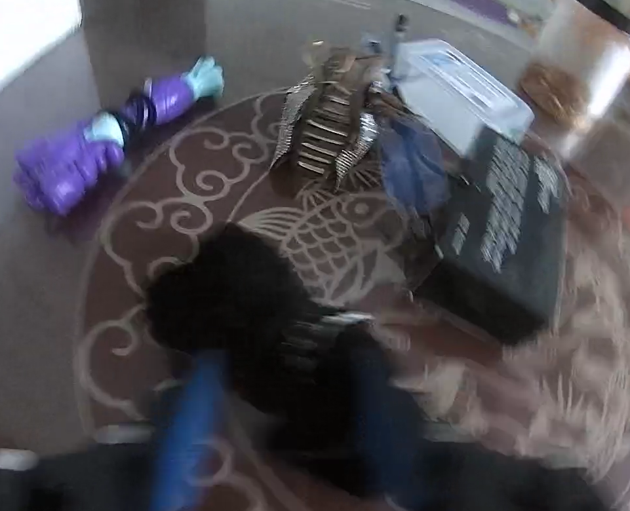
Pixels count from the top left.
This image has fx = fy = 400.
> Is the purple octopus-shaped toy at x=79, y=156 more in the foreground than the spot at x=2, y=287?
No
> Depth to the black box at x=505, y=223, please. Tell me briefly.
That's 5.9 in.
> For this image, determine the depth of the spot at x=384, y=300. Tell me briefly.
About 6.4 in.
